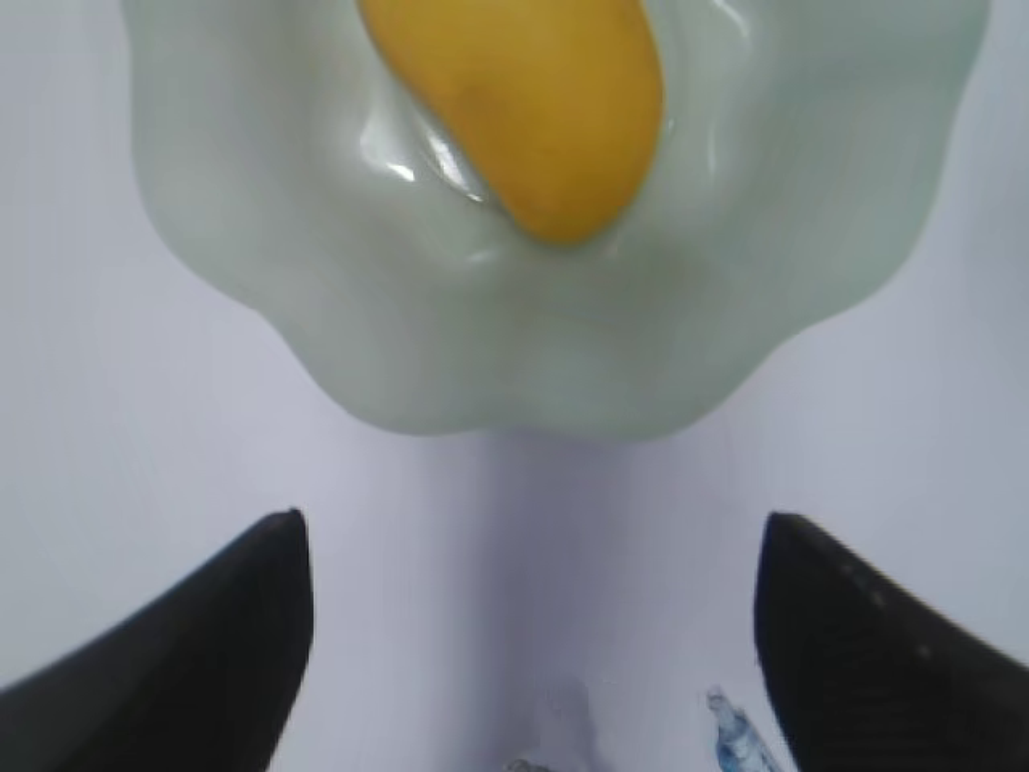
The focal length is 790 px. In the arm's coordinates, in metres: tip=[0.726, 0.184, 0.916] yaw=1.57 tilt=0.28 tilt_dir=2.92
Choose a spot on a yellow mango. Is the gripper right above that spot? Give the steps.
Yellow mango: at (549, 89)
Spot straight below the gripper: (498, 417)
Error right in the image ≈ 0.010 m
Error up in the image ≈ 0.090 m
Image right, in the arm's axes = (cos(yaw), sin(yaw)) = (cos(1.57), sin(1.57)) = (0.001, 1.000)
Image up, in the arm's axes = (-sin(yaw), cos(yaw)) = (-1.000, 0.001)
Move = error right × image right + error up × image up = 0.010 × (0.001, 1.000) + 0.090 × (-1.000, 0.001) = (-0.090, 0.010) m
New position = tip + move = (0.726, 0.184) + (-0.090, 0.010) = (0.636, 0.194) m
Distance to move = √((-0.090)² + 0.010²) = 0.091 m
Lined up (within 0.02 m)? 0.091 ≥ 0.02, so no
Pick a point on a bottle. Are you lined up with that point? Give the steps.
Bottle: at (745, 740)
Spot straight below the gripper: (498, 417)
Error right in the image ≈ 0.082 m
Error up in the image ≈ -0.109 m
Image right, in the arm's axes = (cos(yaw), sin(yaw)) = (cos(1.57), sin(1.57)) = (0.001, 1.000)
Image up, in the arm's axes = (-sin(yaw), cos(yaw)) = (-1.000, 0.001)
Move = error right × image right + error up × image up = 0.082 × (0.001, 1.000) + (-0.109) × (-1.000, 0.001) = (0.109, 0.082) m
New position = tip + move = (0.726, 0.184) + (0.109, 0.082) = (0.835, 0.266) m
Distance to move = √(0.109² + 0.082²) = 0.136 m
Lined up (within 0.02 m)? 0.136 ≥ 0.02, so no
